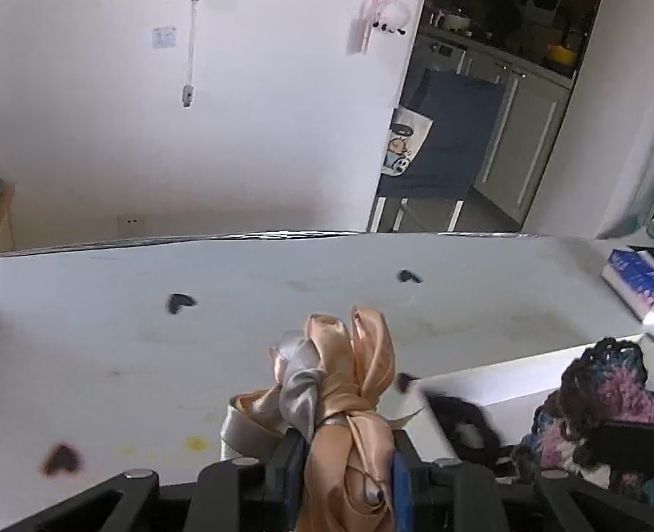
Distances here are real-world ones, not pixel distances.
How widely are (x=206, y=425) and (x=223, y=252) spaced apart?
23.7 cm

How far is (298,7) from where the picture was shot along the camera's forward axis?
113.8 cm

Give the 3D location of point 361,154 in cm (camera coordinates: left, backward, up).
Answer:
(-10.1, -146.1, 33.9)

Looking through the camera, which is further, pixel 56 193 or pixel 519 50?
pixel 519 50

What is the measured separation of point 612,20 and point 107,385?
7.401ft

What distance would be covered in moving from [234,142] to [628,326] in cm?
106.9

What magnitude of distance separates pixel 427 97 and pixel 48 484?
147.7cm

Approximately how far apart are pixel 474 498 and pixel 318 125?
4.420 ft

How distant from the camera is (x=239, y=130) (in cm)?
128.6

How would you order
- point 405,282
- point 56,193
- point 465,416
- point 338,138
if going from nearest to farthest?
point 465,416, point 405,282, point 56,193, point 338,138

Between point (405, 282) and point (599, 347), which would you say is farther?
point (405, 282)

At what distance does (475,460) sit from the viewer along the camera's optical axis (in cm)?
31.4

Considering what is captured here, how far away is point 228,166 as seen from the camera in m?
1.33

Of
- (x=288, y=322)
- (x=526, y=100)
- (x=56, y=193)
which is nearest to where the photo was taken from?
(x=288, y=322)

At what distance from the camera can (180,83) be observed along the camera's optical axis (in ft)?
3.80

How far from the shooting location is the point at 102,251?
0.50 m

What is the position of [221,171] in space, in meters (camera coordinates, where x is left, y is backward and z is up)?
(0.294, -1.334, 0.268)

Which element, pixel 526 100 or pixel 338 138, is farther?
pixel 526 100

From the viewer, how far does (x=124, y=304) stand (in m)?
0.43

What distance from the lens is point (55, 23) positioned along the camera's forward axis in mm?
950

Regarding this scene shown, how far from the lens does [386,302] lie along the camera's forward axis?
0.51m

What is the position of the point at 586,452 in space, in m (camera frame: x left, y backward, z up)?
(-0.096, -0.153, -0.066)

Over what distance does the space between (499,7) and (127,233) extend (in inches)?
112.20
